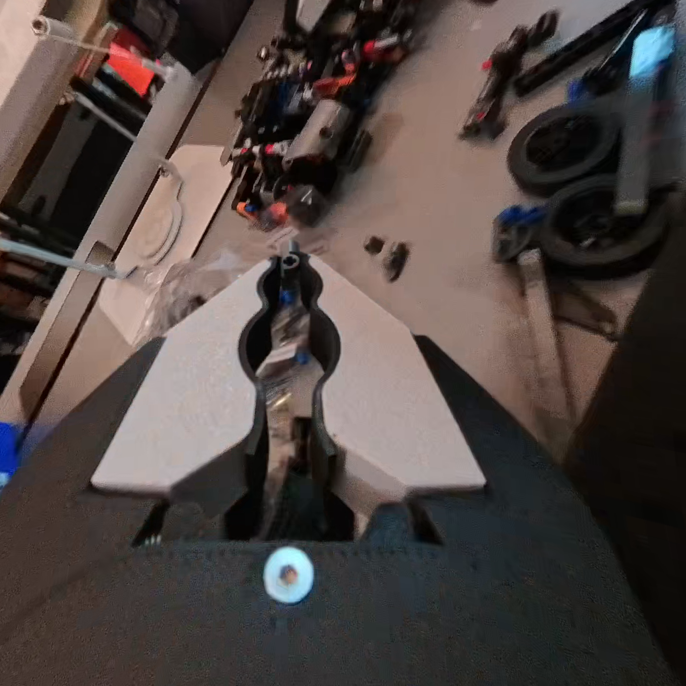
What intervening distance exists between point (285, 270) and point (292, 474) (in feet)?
0.366

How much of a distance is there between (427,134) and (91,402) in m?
0.245

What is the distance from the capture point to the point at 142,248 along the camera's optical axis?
1.324ft

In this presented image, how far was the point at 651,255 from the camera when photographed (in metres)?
0.162

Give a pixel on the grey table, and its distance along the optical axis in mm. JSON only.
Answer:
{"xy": [422, 197], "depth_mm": 233}

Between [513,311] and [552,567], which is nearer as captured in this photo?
[552,567]

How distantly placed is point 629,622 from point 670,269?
5.05 inches

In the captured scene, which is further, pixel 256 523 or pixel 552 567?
pixel 256 523

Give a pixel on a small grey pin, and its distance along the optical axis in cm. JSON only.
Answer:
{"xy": [289, 261], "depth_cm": 13.7}

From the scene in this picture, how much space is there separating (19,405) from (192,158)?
428mm

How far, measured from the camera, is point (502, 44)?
221 mm

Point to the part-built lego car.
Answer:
(305,116)

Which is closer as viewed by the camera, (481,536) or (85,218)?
(481,536)

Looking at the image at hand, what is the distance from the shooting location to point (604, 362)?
0.167m

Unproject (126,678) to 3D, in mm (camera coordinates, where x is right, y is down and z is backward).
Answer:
(-23, 35, -43)

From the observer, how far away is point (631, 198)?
0.154 meters

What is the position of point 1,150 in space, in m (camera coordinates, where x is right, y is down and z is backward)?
(-0.255, -0.143, -0.249)

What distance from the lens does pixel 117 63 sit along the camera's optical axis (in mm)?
2565

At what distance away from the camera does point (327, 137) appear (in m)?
0.238

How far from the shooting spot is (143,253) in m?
0.399
